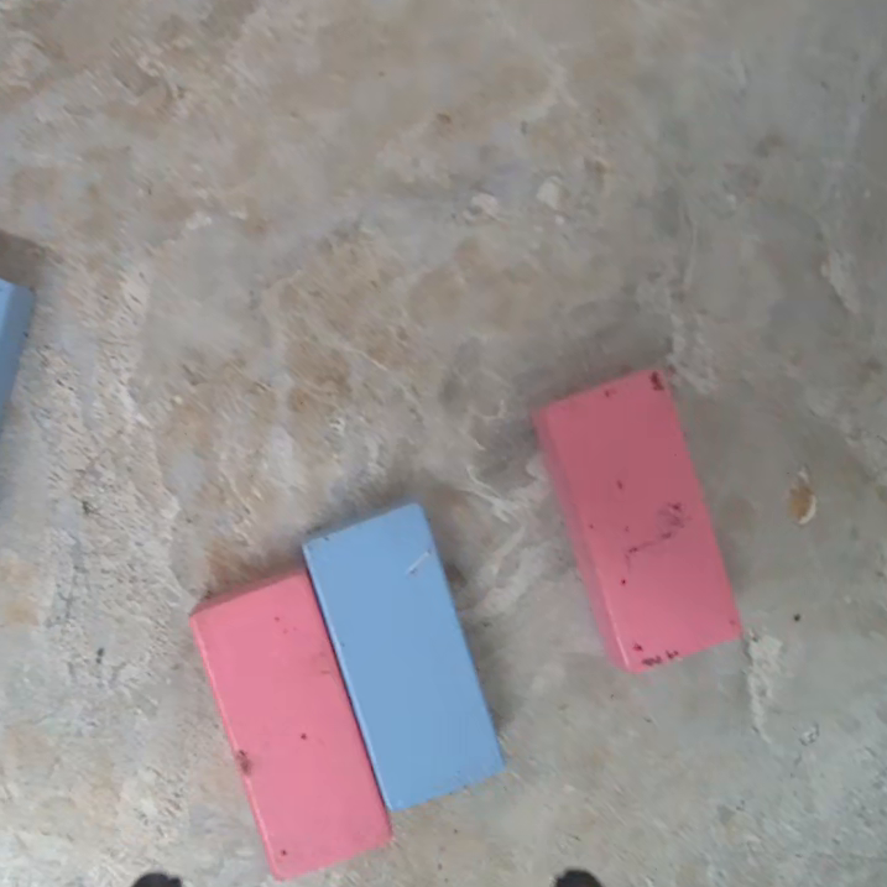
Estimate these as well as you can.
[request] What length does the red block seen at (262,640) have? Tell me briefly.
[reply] That's around 6.1 cm.
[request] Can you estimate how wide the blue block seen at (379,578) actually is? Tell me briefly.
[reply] Close to 2.8 cm.
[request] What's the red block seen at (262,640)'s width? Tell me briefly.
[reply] I'd put it at 2.8 cm.
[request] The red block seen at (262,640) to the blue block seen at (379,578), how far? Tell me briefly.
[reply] It's about 2.9 cm.
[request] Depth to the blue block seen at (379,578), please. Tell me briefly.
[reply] About 18.9 cm from the camera.
